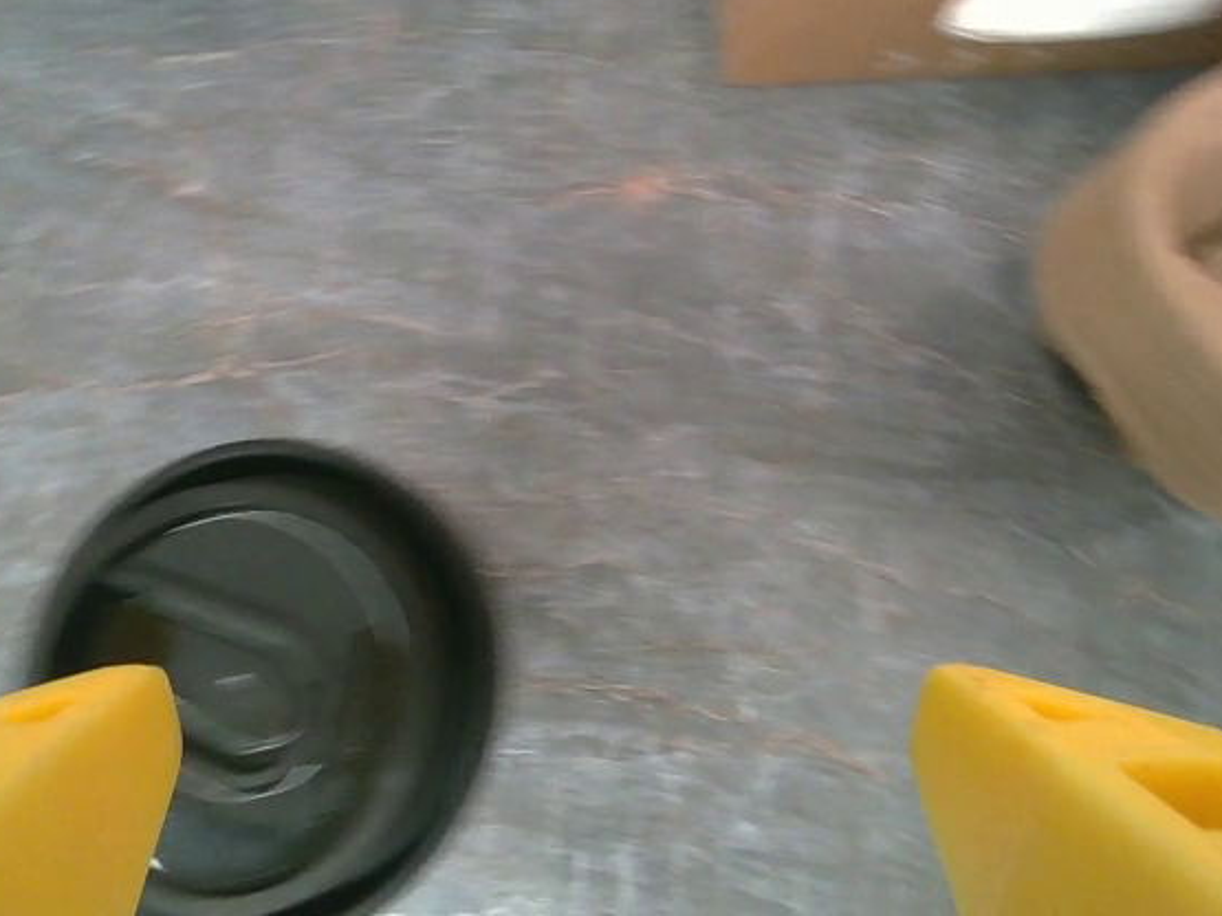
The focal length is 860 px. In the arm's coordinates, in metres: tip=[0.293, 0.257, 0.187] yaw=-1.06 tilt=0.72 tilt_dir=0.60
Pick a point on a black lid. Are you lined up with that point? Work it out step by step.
Black lid: pixel (309, 606)
Going straight down, the gripper lands at: (586, 646)
Error right in the image ≈ -0.044 m
Error up in the image ≈ 0.011 m
Image right, in the arm's axes = (cos(yaw), sin(yaw)) = (cos(-1.06), sin(-1.06)) = (0.489, -0.872)
Image up, in the arm's axes = (-sin(yaw), cos(yaw)) = (0.872, 0.489)
Move = error right * image right + error up * image up = -0.044 * (0.489, -0.872) + 0.011 * (0.872, 0.489) = (-0.012, 0.044) m
Target = tip + move = (0.293, 0.257) + (-0.012, 0.044) = (0.281, 0.301) m
Length of the move = sqrt((-0.012)^2 + 0.044^2) = 0.046 m
Lined up (within 0.02 m)? 0.046 >= 0.02, so no
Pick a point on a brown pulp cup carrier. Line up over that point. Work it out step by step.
Brown pulp cup carrier: pixel (1137, 260)
Going straight down, the gripper lands at: (586, 646)
Error right in the image ≈ 0.128 m
Error up in the image ≈ 0.087 m
Image right, in the arm's axes = (cos(yaw), sin(yaw)) = (cos(-1.06), sin(-1.06)) = (0.489, -0.872)
Image up, in the arm's axes = (-sin(yaw), cos(yaw)) = (0.872, 0.489)
Move = error right * image right + error up * image up = 0.128 * (0.489, -0.872) + 0.087 * (0.872, 0.489) = (0.138, -0.069) m
Target = tip + move = (0.293, 0.257) + (0.138, -0.069) = (0.431, 0.188) m
Length of the move = sqrt(0.138^2 + (-0.069)^2) = 0.154 m
Already lined up (within 0.02 m)? 0.154 >= 0.02, so no
